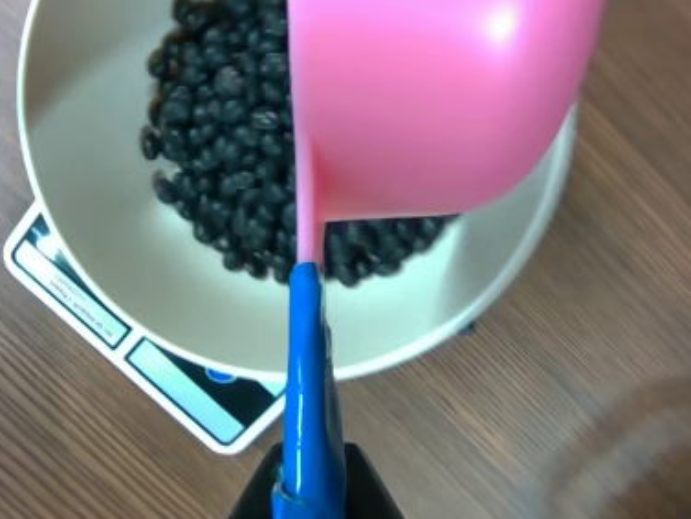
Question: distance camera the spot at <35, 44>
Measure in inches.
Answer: roughly 7.0 inches

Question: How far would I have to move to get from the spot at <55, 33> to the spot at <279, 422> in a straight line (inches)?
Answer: roughly 8.2 inches

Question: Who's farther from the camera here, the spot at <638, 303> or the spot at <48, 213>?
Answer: the spot at <638, 303>

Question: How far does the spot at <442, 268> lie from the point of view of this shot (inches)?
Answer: roughly 8.7 inches

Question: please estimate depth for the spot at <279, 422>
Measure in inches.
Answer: roughly 12.1 inches

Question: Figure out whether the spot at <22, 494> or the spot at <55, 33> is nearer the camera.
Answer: the spot at <55, 33>

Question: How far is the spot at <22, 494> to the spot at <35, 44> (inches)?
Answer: roughly 10.1 inches

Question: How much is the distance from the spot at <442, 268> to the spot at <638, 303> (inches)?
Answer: roughly 5.0 inches

